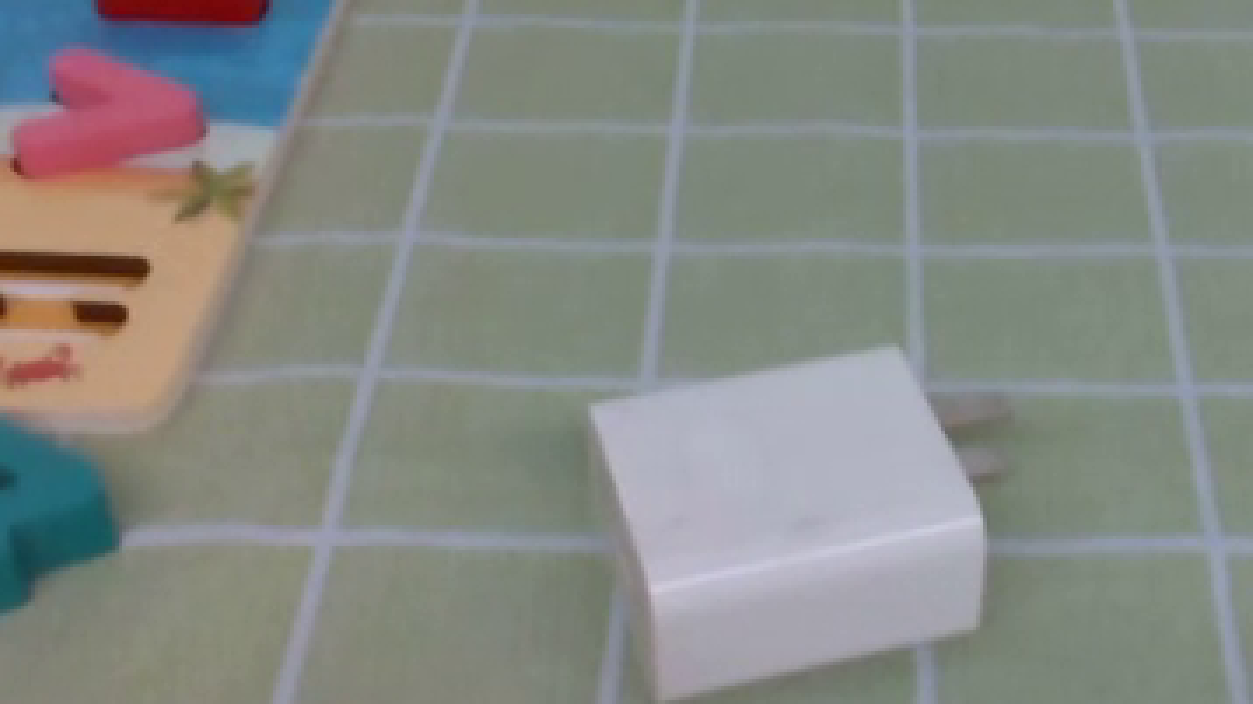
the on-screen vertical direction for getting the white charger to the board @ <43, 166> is up
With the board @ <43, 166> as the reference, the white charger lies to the right in the picture.
